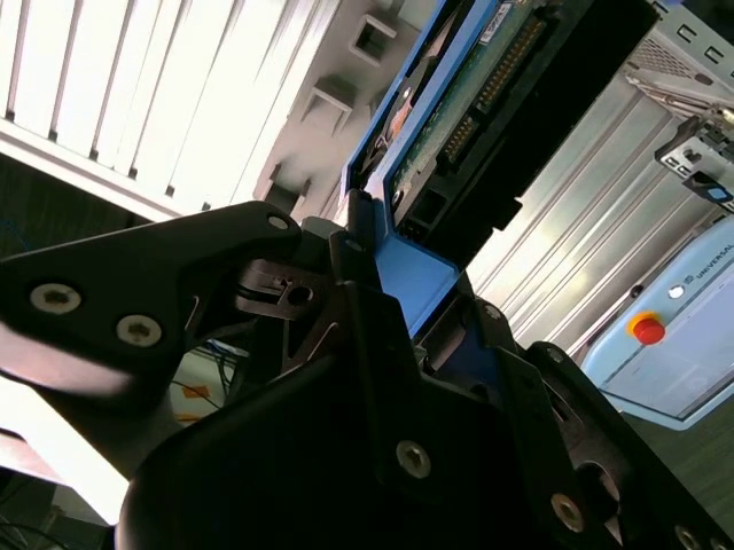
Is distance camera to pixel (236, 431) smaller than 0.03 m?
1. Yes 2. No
2.
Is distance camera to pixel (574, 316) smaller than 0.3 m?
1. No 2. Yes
1.
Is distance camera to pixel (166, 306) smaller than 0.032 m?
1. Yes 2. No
2.
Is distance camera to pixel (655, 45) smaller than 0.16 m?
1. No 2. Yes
1.
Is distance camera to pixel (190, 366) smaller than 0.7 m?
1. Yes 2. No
2.
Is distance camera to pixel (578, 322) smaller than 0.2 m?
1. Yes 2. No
2.
